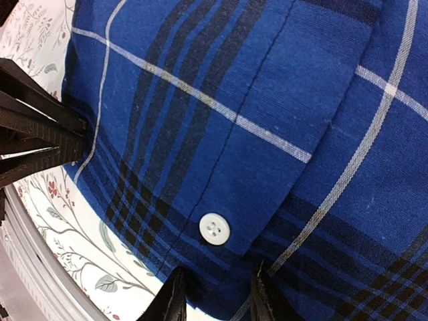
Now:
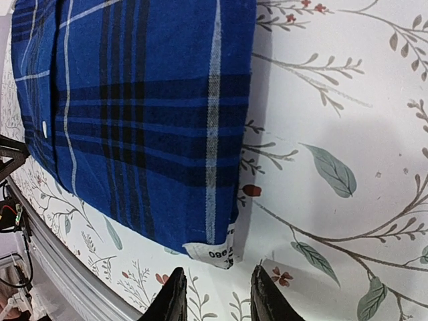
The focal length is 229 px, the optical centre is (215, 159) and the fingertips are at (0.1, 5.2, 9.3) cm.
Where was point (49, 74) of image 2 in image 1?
[304, 160]
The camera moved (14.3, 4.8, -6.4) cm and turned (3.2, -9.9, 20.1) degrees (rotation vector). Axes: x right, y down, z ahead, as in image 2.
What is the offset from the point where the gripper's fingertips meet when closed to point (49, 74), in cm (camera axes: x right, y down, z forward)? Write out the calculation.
Match in image 1: (304, 160)
Lens distortion: too large to triangulate
Depth: about 11.6 cm
Right of the camera: about -10.9 cm
Down from the camera: about -5.6 cm
From the fingertips = (right, down, depth) - fingertips = (-10.9, -5.6, 11.6) - (0.1, 5.2, 9.3) = (-11.0, -10.8, 2.3) cm
Is that point where the fingertips would close? no
